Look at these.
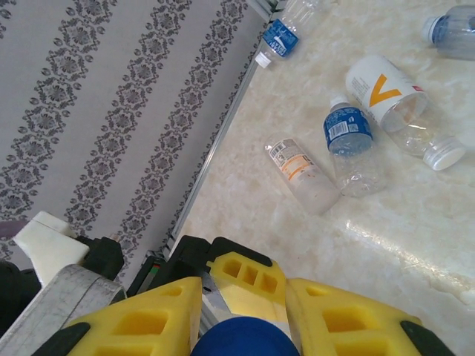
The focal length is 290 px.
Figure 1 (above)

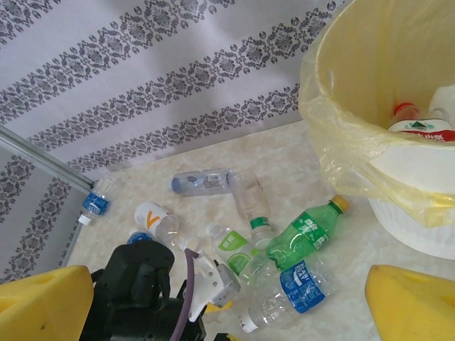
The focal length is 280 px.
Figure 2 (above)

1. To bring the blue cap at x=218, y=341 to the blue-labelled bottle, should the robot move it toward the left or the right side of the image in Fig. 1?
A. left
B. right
B
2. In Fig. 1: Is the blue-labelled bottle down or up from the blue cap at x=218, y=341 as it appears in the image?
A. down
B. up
B
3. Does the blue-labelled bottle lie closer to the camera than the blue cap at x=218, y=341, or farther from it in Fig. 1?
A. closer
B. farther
B
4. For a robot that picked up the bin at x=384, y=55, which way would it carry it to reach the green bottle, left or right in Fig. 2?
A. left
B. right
A
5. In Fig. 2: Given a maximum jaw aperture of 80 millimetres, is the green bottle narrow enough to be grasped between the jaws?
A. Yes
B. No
A
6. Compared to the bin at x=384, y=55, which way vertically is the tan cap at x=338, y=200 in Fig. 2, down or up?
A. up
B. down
B
